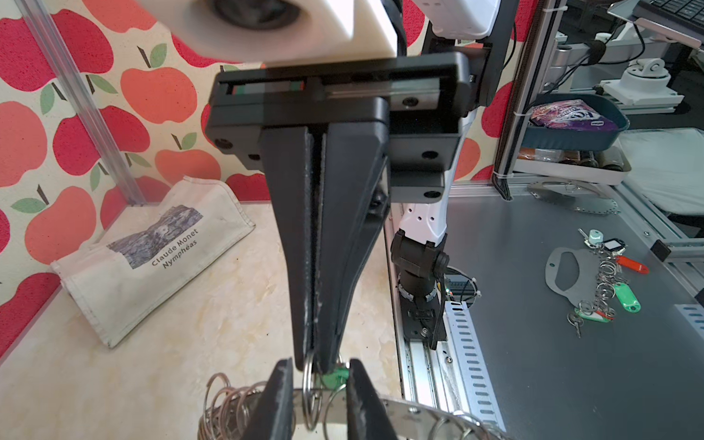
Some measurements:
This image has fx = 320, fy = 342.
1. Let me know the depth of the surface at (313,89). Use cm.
11.6 cm
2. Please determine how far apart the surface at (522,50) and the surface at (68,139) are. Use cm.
103.8 cm
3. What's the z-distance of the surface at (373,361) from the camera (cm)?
54.1 cm
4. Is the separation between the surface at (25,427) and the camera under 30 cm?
no
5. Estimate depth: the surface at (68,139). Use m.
0.680 m
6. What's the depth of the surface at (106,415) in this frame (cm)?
47.8 cm
